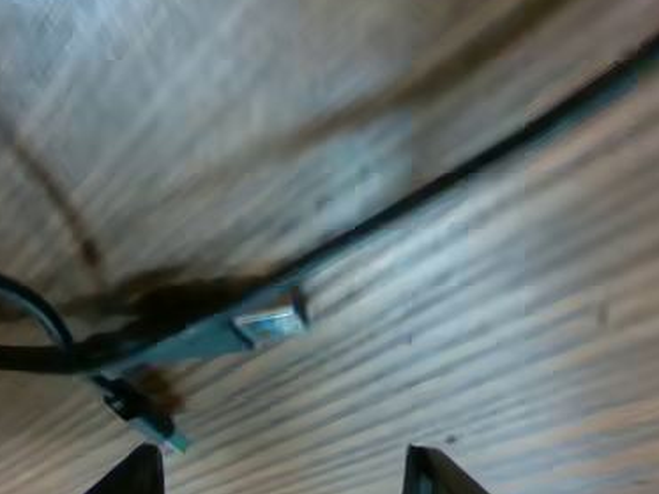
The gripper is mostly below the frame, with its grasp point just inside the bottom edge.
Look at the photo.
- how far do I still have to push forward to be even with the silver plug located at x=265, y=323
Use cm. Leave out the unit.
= 3.1
